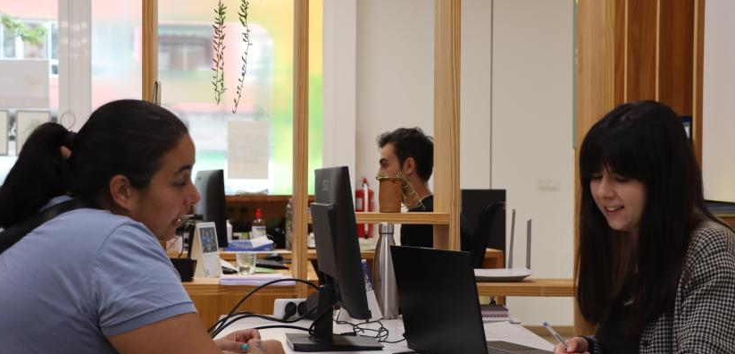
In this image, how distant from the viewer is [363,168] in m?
6.71

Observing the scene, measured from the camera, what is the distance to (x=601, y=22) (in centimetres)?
324

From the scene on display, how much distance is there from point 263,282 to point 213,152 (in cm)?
330

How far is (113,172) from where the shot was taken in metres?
1.53

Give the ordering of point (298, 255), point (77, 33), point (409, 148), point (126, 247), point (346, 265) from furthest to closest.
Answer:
point (77, 33) > point (409, 148) > point (298, 255) > point (346, 265) > point (126, 247)

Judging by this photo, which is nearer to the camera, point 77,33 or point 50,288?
point 50,288

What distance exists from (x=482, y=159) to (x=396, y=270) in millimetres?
4436

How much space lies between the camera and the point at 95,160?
153cm

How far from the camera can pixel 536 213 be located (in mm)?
6849

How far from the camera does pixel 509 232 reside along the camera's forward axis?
6.80 m

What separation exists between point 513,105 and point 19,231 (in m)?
5.63

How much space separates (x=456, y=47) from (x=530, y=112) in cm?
365

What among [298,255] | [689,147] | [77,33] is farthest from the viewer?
[77,33]

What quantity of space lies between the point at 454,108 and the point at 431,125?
11.4 feet

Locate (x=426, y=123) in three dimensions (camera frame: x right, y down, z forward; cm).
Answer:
(46, -41, 674)

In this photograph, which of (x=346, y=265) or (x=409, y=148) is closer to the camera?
(x=346, y=265)

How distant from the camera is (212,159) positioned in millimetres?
6440

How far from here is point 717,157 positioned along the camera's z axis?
3.09m

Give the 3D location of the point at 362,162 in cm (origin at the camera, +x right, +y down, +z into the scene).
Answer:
(-4, -11, 671)

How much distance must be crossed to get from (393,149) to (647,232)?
90.7 inches

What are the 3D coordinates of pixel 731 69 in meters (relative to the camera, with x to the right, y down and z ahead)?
(1.24, -0.37, 2.94)

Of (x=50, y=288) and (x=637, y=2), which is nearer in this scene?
(x=50, y=288)

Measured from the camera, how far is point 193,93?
639cm
